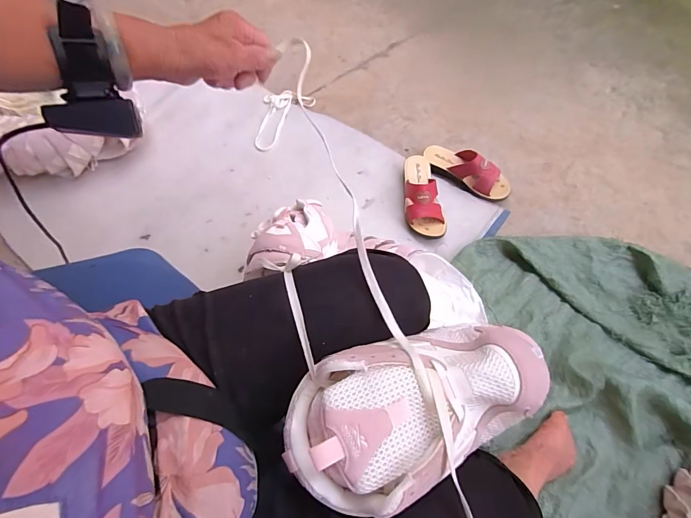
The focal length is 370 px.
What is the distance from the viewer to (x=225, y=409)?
315 mm

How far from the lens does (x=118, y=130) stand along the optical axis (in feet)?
1.098

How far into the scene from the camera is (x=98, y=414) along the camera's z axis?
0.193 m

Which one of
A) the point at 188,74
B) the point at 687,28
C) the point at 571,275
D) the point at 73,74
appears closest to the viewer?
the point at 73,74

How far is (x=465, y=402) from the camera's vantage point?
0.957 feet

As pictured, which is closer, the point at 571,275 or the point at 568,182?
the point at 571,275

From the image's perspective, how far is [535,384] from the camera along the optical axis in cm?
29.5

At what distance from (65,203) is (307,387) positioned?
999mm

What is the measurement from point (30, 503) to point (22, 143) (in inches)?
41.69

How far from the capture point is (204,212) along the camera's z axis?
3.157 feet

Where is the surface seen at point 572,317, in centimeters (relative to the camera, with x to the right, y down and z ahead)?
(46.8, 12.1, 76.1)

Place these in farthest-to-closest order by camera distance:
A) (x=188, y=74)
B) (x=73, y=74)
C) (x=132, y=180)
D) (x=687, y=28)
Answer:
(x=687, y=28) > (x=132, y=180) > (x=188, y=74) > (x=73, y=74)

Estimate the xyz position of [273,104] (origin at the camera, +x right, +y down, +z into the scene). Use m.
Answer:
(-0.215, -0.464, 1.105)

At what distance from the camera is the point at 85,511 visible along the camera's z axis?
169 millimetres

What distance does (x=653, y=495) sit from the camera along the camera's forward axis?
0.624m

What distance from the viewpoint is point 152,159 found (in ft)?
3.427

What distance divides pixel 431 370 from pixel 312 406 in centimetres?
10.4

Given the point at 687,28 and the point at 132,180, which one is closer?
the point at 132,180

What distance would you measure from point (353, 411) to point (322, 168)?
31.43 inches

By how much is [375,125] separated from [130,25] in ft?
2.646

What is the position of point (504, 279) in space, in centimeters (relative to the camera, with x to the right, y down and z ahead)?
(35.0, 4.4, 81.4)

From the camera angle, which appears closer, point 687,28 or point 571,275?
point 571,275

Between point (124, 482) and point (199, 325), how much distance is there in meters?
0.166
